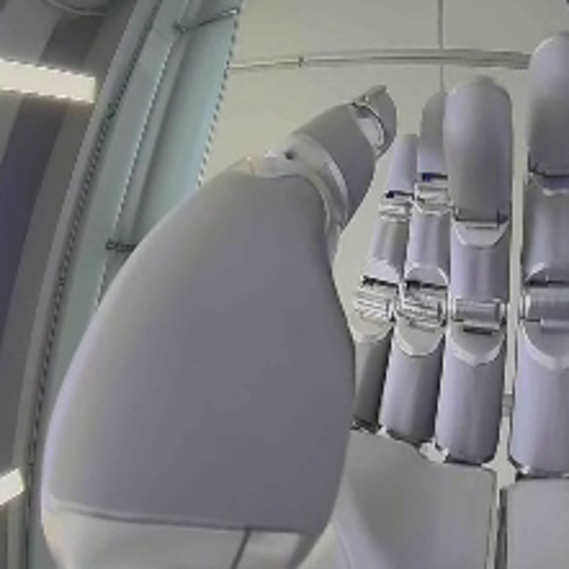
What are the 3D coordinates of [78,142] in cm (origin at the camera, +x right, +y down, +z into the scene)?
(-111.8, -57.3, 162.1)

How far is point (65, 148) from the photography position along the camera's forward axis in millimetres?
1674

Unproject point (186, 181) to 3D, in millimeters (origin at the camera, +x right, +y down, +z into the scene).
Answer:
(-481, -393, 1622)

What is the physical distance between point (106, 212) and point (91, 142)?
1.066ft

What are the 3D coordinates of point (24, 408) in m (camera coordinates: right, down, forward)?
(-1.430, 0.583, 1.605)

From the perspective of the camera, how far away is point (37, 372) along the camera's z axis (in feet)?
5.453

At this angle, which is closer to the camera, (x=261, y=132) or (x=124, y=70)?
(x=261, y=132)

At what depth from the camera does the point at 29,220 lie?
1.740 meters

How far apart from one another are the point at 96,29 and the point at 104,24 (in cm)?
7.4

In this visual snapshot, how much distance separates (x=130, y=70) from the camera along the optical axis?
1.711 m

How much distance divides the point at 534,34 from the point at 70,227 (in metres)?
2.158

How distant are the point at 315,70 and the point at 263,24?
0.318 meters

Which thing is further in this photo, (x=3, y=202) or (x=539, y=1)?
(x=3, y=202)

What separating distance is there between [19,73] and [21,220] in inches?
37.04

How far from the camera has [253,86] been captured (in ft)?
3.875

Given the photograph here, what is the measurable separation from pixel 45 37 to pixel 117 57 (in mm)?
525

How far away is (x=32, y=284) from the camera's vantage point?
1648 millimetres

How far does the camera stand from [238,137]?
3.888 feet

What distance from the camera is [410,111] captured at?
93.1cm

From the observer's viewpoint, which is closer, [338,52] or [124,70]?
[338,52]

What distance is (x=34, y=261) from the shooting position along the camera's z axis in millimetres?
1664
